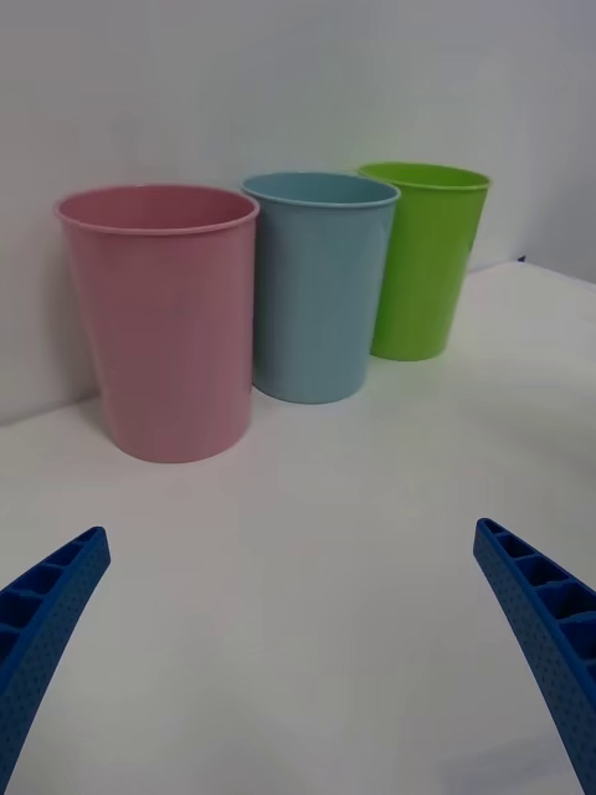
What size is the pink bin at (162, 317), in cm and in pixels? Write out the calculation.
Actual size: about 26.6 cm
Edges: (157, 185), (157, 462)
Apparent size = 462 - 185 = 277 px
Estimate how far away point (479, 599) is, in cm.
35.4
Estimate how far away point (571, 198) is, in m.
1.030
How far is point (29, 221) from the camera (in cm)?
43.3
